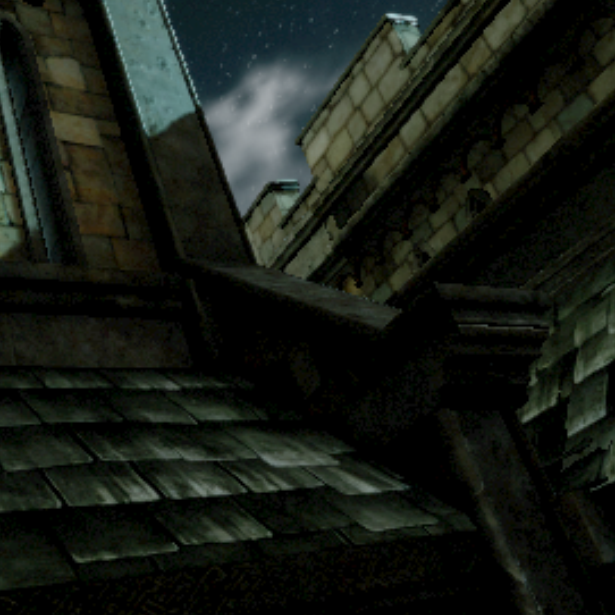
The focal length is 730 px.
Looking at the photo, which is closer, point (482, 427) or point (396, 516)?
point (396, 516)

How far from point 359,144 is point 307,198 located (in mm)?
1273

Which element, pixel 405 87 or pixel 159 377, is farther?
pixel 405 87

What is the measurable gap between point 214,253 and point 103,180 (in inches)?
40.6

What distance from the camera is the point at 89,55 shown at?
6202 mm

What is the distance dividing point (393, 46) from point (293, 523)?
9.33 metres

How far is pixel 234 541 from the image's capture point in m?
2.48

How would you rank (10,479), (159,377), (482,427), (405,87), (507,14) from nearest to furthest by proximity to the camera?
(10,479)
(482,427)
(159,377)
(507,14)
(405,87)

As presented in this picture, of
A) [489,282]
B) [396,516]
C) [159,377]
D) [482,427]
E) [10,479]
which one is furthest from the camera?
[489,282]

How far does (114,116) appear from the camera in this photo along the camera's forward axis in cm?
592

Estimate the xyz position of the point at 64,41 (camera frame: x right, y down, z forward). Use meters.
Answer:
(-2.01, -2.13, 6.13)

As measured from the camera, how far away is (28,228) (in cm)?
468

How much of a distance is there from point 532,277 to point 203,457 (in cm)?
308

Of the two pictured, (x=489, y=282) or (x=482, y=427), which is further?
(x=489, y=282)

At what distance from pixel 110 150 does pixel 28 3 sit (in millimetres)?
1578

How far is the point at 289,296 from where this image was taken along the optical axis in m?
4.07

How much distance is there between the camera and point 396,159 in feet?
35.4

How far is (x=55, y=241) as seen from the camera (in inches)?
195

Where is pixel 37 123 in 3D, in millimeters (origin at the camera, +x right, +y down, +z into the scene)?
(-1996, -1339, 5380)

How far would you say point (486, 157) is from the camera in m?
9.95

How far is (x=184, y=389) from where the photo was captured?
13.4 ft

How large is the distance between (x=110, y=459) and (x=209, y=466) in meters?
0.46

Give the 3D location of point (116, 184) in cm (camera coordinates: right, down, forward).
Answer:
(-143, -89, 547)
